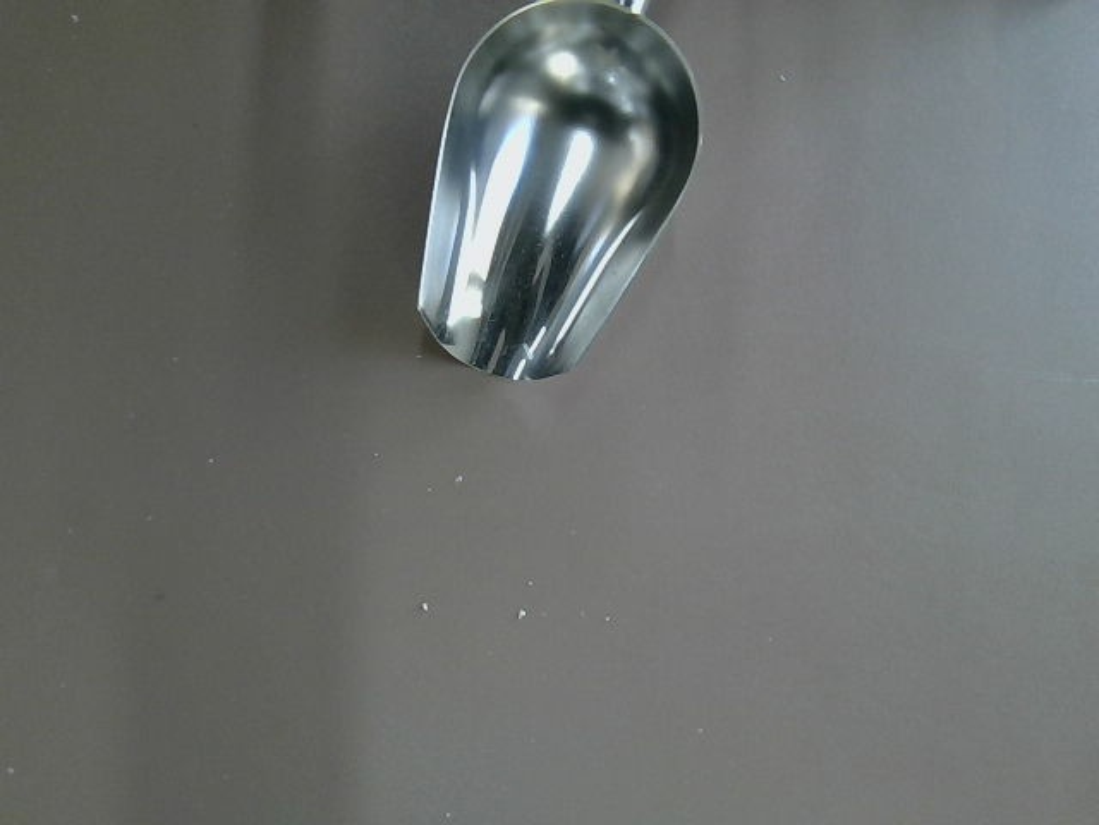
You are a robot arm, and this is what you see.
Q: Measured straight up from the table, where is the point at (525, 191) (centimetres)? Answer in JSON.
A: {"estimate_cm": 2.3}
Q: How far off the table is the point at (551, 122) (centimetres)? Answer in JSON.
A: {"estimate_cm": 2.4}
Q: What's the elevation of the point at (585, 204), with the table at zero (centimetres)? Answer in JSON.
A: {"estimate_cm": 2.6}
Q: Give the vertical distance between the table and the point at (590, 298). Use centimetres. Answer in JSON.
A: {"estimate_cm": 2.6}
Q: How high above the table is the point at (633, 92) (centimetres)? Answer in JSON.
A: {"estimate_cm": 3.2}
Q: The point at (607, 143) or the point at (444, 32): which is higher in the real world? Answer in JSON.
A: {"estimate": "point at (607, 143)"}
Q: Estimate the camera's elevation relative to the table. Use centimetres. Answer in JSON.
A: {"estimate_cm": 33.7}
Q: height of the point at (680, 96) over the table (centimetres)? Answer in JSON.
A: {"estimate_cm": 4.3}
